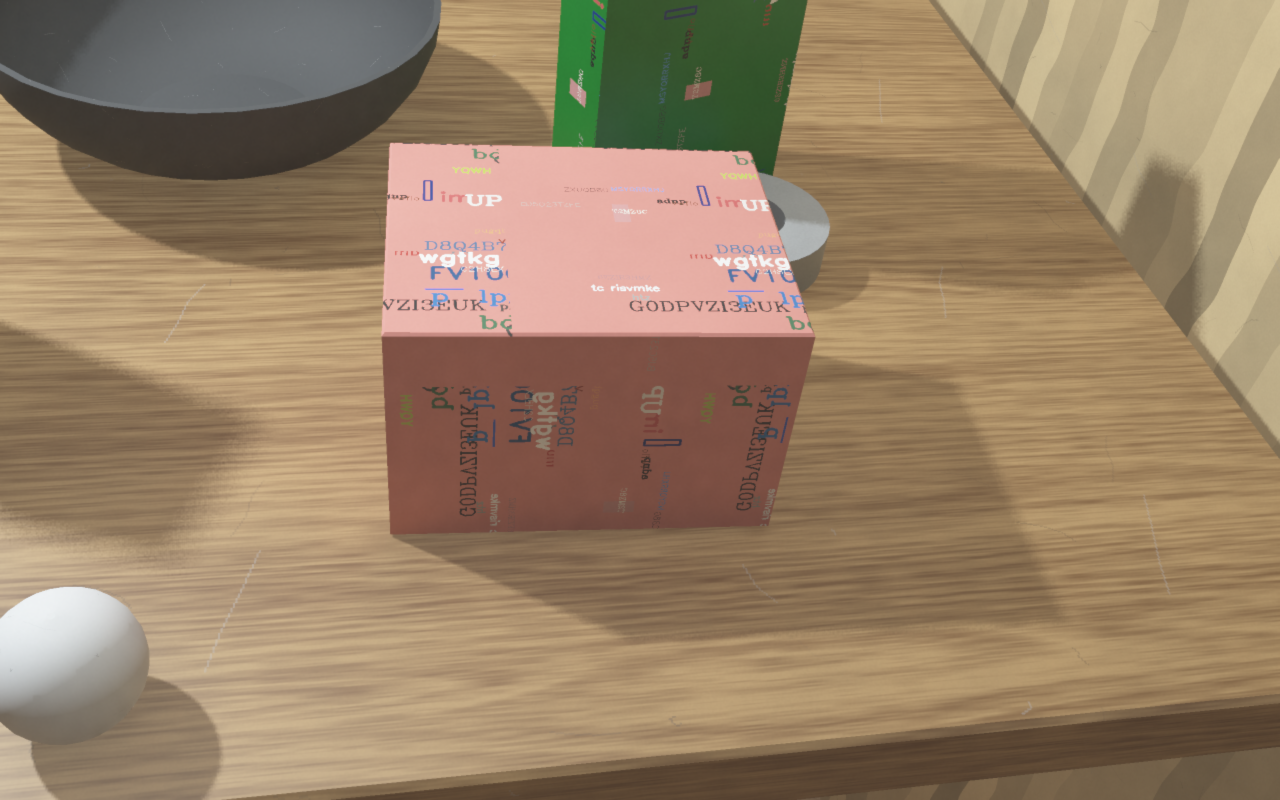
1. camera to the box near (585, 340) longer than camera to the bowl near (211, 75)?
No
2. Tell me the distance from the viewpoint to the ball near (69, 665).
Estimated at 30.8 cm.
3. the depth at point (428, 466)?
37.7 cm.
4. Distance of point (73, 775) from the lens?
It's about 32.5 cm away.
5. How far apart, point to point, are the ball near (69, 665) and the bowl near (211, 75)?
They're about 35.6 cm apart.
